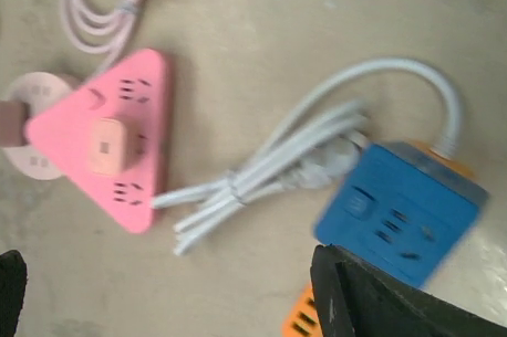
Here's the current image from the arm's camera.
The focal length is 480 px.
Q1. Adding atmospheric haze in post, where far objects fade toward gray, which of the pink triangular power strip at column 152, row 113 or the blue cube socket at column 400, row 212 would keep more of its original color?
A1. the blue cube socket

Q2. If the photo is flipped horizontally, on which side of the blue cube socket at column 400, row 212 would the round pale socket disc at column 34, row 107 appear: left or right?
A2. right

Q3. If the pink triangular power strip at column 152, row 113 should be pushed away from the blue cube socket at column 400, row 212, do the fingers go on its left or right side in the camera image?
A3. right

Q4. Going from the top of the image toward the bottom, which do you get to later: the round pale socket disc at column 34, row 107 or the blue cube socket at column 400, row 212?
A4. the blue cube socket

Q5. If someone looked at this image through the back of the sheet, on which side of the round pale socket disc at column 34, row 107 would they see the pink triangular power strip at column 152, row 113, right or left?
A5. left

